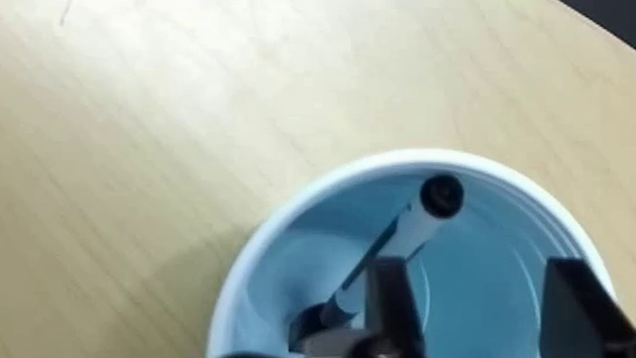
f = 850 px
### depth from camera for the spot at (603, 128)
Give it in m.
0.335

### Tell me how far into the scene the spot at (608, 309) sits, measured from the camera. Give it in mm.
142

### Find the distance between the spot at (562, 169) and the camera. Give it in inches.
13.0

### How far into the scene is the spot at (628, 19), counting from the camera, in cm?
58.4

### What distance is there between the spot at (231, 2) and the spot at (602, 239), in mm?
171

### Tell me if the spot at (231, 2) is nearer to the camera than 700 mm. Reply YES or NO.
YES

